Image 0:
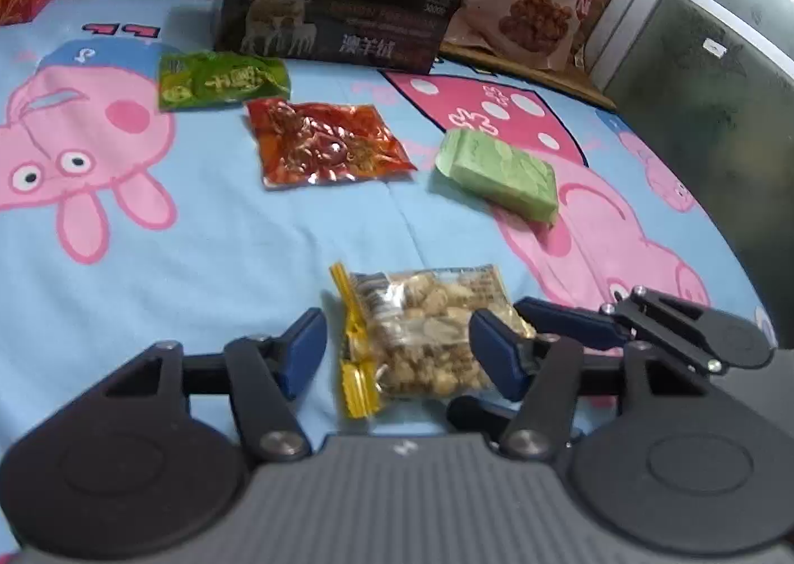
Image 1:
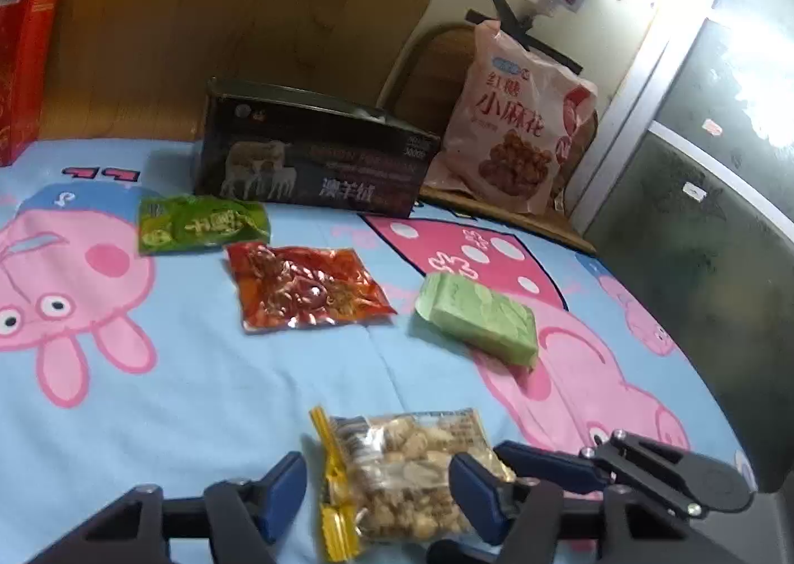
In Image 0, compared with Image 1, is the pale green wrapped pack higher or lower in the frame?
Higher.

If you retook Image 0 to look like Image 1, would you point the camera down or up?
Up.

